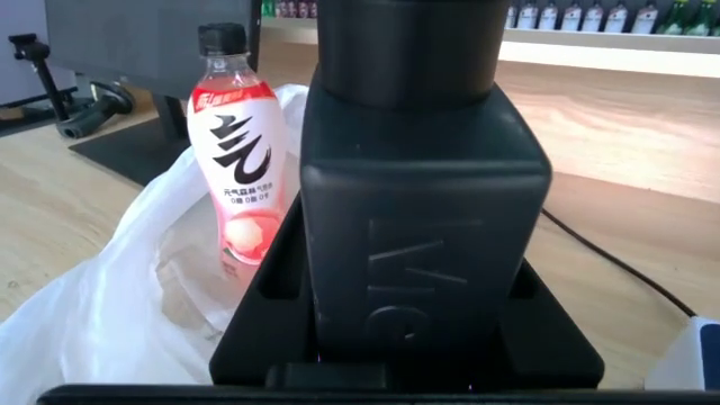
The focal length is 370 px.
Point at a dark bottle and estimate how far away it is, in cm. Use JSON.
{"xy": [425, 170], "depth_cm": 4.8}
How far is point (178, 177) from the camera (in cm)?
28.3
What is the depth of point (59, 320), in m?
0.21
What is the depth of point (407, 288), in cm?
6.1
